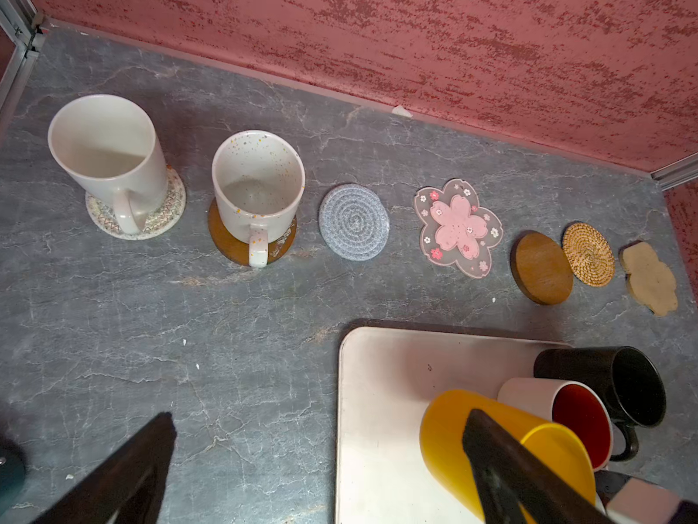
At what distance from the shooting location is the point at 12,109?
30.8 centimetres

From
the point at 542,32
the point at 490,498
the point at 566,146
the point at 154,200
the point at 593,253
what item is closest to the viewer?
the point at 490,498

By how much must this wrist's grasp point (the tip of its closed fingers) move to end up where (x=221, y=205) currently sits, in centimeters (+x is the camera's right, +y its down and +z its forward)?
(-11.5, -10.2, 18.0)

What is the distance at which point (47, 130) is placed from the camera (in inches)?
12.38

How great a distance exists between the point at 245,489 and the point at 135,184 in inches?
11.95

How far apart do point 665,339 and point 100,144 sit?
874 millimetres

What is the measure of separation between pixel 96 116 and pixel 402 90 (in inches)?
17.04

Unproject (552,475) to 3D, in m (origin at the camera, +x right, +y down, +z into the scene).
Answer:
(0.046, 0.046, 0.073)

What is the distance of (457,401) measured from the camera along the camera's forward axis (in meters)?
0.270

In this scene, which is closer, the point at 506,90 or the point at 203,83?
the point at 203,83

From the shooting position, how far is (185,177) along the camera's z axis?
1.176 ft

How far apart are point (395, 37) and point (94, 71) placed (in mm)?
408

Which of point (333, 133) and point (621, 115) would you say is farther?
point (621, 115)

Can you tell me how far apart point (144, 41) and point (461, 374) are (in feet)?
2.096

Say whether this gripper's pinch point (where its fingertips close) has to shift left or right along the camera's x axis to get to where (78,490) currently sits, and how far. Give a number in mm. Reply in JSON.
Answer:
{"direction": "left", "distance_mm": 50}

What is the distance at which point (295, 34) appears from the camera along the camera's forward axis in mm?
409

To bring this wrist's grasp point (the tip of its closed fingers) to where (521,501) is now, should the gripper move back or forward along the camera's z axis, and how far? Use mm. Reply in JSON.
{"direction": "back", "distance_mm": 19}

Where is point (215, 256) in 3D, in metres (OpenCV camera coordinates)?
(-0.165, -0.007, 0.346)

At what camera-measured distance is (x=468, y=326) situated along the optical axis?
1.444ft

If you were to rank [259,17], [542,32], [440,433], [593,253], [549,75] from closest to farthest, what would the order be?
1. [440,433]
2. [259,17]
3. [542,32]
4. [549,75]
5. [593,253]

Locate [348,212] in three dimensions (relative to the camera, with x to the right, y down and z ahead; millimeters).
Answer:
(-3, -65, 417)

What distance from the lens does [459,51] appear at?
441 millimetres

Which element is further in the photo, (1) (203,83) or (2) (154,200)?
(1) (203,83)

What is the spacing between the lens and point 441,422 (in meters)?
0.261

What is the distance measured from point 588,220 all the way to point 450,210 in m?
0.294

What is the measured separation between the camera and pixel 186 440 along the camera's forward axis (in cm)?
28.9

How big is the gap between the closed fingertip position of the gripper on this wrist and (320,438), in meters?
0.277
